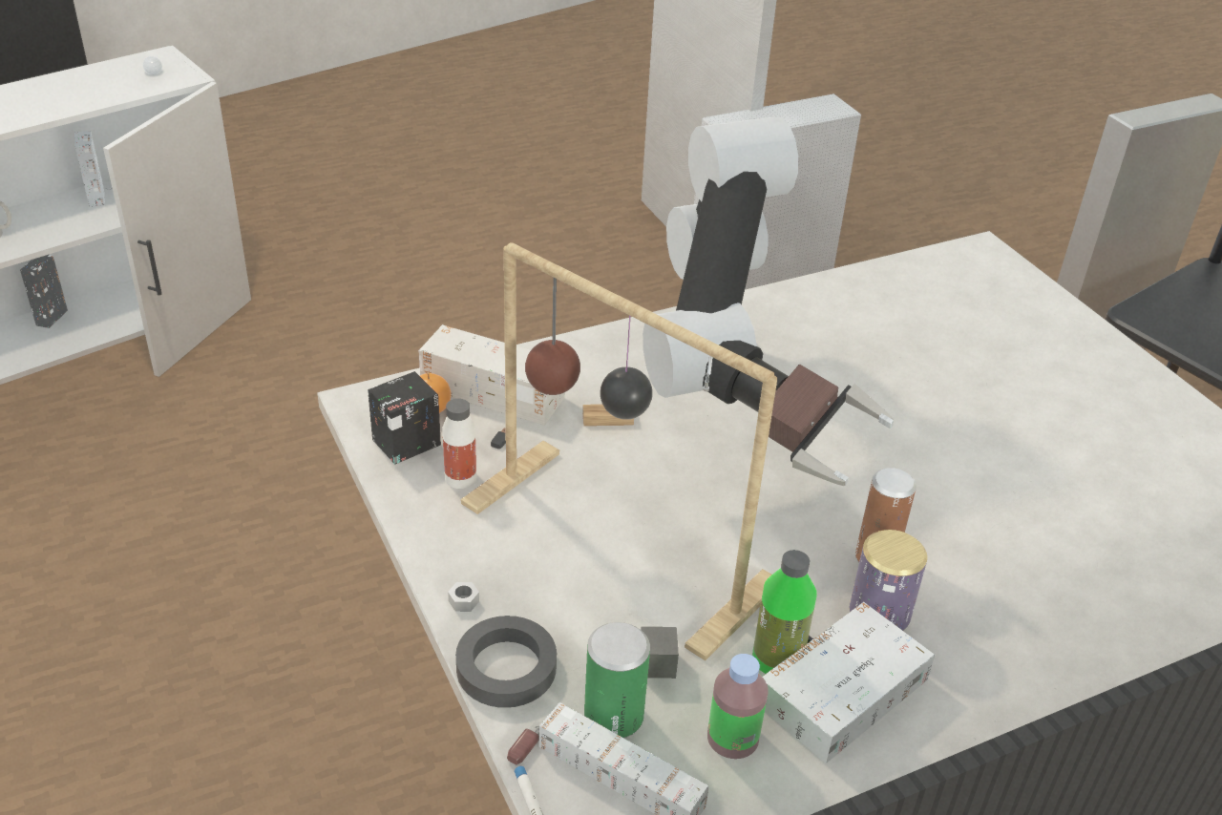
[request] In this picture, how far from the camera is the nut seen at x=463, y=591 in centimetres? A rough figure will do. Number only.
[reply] 155
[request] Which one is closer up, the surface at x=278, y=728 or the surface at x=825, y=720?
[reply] surface at x=825, y=720
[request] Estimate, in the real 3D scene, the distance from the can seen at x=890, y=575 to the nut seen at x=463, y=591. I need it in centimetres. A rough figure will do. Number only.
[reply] 50
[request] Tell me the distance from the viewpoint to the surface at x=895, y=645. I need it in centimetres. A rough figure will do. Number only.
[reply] 146
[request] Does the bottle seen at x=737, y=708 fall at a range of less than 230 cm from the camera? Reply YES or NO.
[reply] YES.
